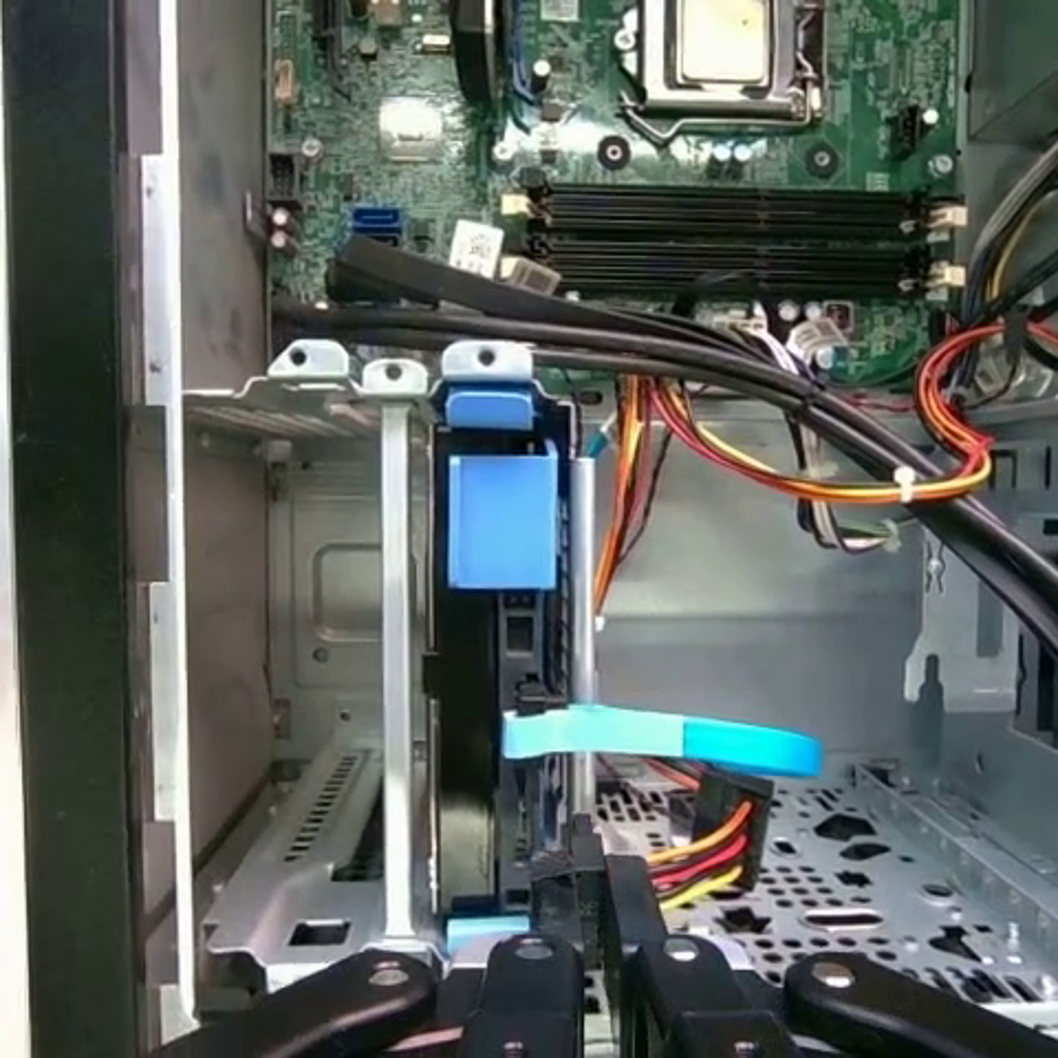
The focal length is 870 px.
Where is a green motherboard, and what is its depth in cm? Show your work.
Pixel: (375, 126)
Edges: (272, 148), (955, 148)
Apparent span = 955 - 272 = 683 px
Real span ≈ 24.5 cm
Depth = focal length · real span / apparent span = 870 · 24.5 / 683 = 31.2 cm
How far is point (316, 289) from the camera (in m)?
0.304
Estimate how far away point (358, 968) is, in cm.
10.5
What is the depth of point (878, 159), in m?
0.313
